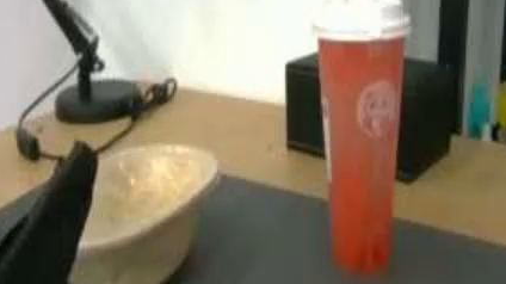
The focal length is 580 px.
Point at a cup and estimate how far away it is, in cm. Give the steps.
Position in the image: (359, 141)
Endpoints: (321, 106), (400, 113)
Apparent span = sqrt((400 - 321)^2 + (113 - 106)^2) = 79 px
True span ≈ 7.0 cm
Depth = focal length * true span / apparent span = 580 * 7.0 / 79 = 51.4 cm
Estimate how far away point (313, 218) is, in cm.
65.1
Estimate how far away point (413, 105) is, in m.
0.711
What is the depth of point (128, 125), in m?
0.951
